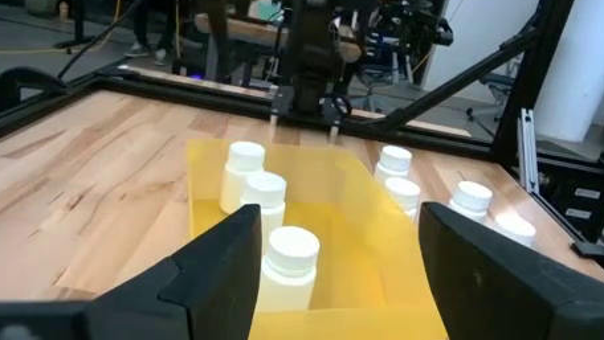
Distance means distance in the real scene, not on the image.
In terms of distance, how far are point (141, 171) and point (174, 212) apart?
0.096 meters

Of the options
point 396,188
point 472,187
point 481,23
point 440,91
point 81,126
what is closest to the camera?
point 396,188

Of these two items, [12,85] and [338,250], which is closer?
[338,250]

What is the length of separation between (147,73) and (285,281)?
0.661m

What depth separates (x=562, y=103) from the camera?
3601mm

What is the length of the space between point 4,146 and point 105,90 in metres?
0.268

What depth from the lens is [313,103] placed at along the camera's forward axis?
744mm

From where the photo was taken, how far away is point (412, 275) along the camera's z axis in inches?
14.01

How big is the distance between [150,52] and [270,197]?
129.21 inches

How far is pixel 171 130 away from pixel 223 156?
0.216m

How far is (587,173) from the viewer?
749 mm

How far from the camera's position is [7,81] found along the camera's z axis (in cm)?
61.3

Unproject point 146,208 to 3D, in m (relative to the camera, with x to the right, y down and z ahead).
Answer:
(-0.155, 0.038, 0.431)

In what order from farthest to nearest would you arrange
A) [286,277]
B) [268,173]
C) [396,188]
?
1. [396,188]
2. [268,173]
3. [286,277]

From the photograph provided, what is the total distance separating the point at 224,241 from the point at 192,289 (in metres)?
0.018

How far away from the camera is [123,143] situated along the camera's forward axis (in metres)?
0.556

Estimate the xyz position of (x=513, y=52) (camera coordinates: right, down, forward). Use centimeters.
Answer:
(35.2, -19.7, 69.9)

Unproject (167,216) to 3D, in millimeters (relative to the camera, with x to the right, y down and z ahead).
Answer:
(-132, 45, 426)

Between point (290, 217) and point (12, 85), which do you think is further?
point (12, 85)

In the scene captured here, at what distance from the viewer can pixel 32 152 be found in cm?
48.7

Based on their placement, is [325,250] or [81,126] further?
[81,126]

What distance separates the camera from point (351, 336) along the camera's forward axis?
0.268 m

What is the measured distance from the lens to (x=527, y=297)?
0.207ft
